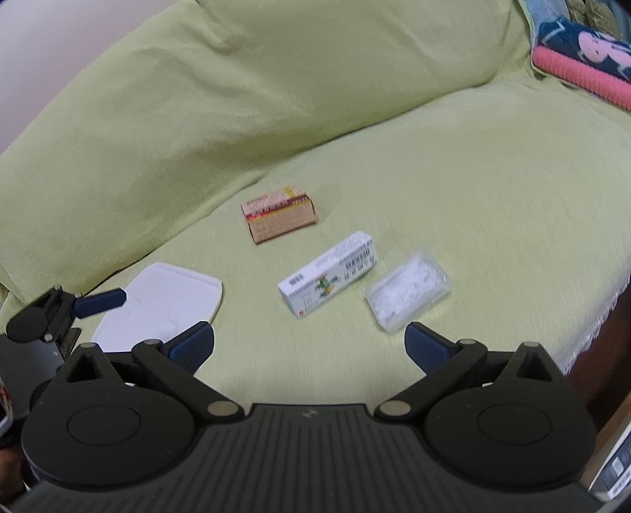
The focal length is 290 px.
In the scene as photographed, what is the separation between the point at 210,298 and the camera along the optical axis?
40.4 centimetres

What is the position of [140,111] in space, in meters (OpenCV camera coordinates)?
(-0.344, -0.289, 0.477)

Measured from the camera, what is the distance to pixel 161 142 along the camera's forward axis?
522 millimetres

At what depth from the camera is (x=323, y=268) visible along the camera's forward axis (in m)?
0.33

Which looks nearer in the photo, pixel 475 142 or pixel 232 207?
pixel 475 142

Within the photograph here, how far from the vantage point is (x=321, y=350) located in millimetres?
305

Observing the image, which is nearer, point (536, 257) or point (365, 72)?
point (536, 257)

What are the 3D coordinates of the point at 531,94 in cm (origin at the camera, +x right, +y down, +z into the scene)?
(60.2, -43.4, 53.9)

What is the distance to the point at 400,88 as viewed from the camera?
65.1cm

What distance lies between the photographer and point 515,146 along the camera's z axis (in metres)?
0.42

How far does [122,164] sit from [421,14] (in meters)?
0.81

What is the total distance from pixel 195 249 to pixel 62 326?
0.40 metres

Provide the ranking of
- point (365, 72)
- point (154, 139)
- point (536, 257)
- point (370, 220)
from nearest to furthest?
1. point (536, 257)
2. point (370, 220)
3. point (154, 139)
4. point (365, 72)

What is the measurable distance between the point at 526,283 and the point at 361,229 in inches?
9.56

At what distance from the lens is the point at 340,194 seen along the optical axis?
51.0cm

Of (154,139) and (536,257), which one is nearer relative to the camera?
(536,257)

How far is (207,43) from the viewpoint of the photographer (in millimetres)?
471

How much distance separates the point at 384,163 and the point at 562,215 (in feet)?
1.11

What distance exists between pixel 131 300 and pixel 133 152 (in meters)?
0.30

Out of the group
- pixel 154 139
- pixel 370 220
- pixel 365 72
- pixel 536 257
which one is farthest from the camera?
pixel 365 72

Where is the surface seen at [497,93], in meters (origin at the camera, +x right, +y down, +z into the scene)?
(0.508, -0.434, 0.591)

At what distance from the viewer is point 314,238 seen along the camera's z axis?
0.45m

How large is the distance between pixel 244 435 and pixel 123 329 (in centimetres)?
50.6
